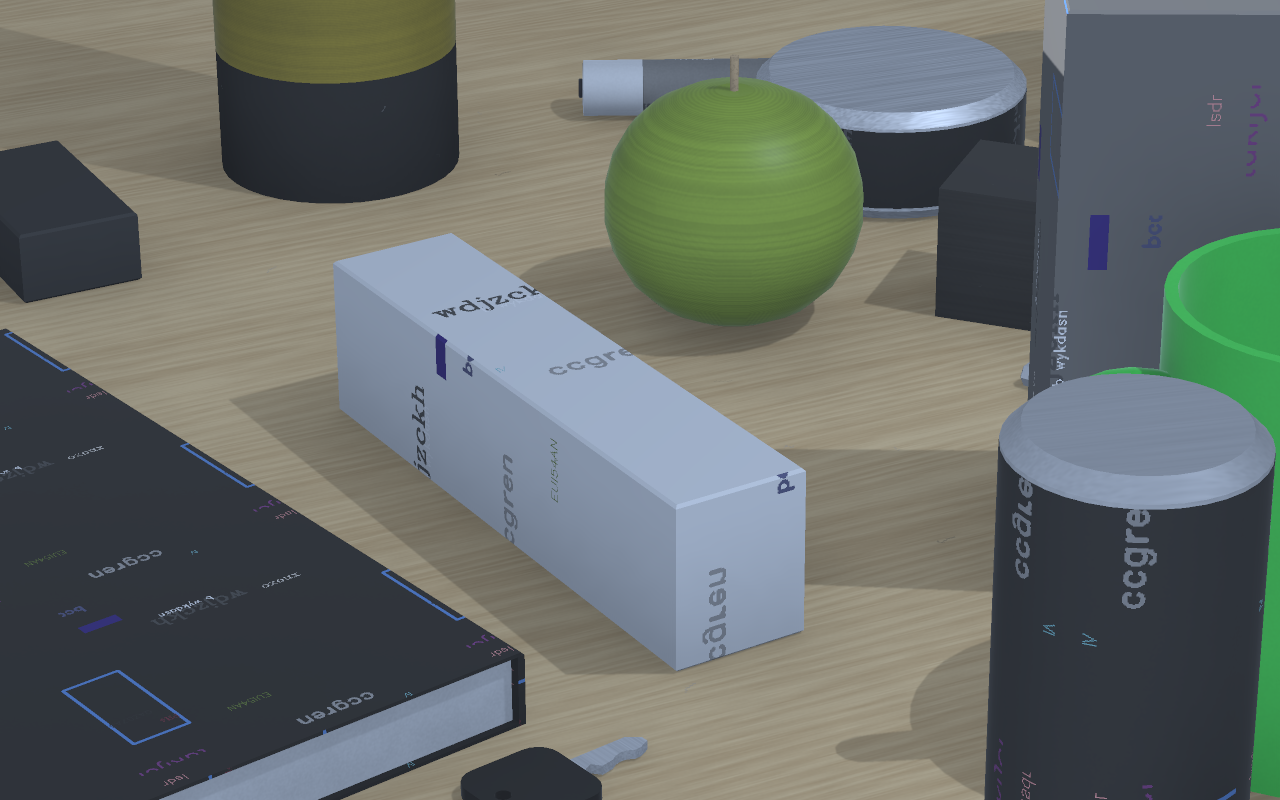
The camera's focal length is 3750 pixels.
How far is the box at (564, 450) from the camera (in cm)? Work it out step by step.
Real size: about 5.8 cm
Edge pixels: (500, 533), (637, 358)
Apparent size = sqrt((637 - 500)^2 + (533 - 358)^2) = 222 px
Distance from the camera = focal length * real size / apparent size = 3750 * 5.8 / 222 = 98.0 cm
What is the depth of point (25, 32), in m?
1.312
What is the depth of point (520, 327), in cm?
97.7
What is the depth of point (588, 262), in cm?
112.8
